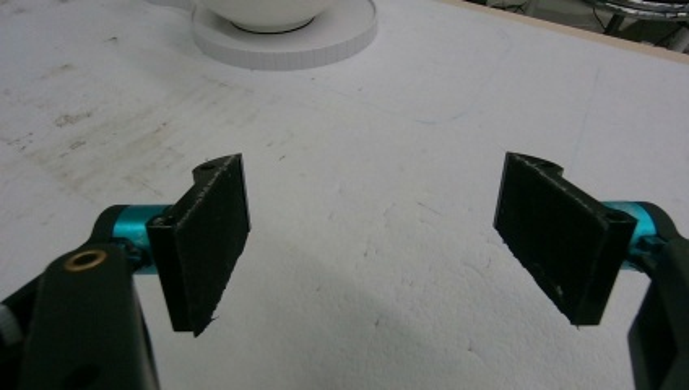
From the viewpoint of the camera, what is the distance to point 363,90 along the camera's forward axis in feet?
0.84

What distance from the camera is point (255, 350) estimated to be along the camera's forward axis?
0.14 meters

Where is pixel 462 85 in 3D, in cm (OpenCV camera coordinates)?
(8.8, -8.1, 26.2)

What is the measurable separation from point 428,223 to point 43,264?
0.18m

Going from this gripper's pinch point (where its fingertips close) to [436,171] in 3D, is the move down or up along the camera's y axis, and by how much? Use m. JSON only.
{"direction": "up", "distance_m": 0.020}

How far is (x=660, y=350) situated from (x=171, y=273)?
0.296ft

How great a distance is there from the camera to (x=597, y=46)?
0.31 m

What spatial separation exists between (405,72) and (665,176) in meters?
0.18

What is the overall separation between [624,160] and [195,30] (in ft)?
1.07

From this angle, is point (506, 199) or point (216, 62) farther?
point (216, 62)

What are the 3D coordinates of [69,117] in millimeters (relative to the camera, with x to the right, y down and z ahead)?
(-182, -51, 232)

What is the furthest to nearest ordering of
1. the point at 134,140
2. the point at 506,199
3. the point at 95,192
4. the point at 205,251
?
the point at 134,140 → the point at 95,192 → the point at 506,199 → the point at 205,251

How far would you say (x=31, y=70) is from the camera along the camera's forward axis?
0.27 metres

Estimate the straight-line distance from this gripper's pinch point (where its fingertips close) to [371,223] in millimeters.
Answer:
65

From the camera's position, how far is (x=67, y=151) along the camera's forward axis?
0.687 ft

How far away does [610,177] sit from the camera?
0.657ft

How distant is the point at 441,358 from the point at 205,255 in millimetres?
100

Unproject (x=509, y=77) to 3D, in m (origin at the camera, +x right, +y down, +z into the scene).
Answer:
(0.128, -0.091, 0.271)

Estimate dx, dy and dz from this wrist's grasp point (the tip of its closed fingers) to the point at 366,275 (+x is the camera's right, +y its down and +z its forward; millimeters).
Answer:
(1, 30, 45)

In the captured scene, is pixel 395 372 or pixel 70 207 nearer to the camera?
pixel 395 372

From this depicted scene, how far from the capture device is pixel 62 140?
0.711ft

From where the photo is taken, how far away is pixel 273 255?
0.538 feet

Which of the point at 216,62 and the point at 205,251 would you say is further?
the point at 216,62

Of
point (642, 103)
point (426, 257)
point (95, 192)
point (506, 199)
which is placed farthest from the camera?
point (642, 103)

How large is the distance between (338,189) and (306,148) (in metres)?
0.04

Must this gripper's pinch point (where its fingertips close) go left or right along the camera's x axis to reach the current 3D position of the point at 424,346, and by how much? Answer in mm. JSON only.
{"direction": "right", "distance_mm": 23}

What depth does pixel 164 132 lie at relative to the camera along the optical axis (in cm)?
22.2
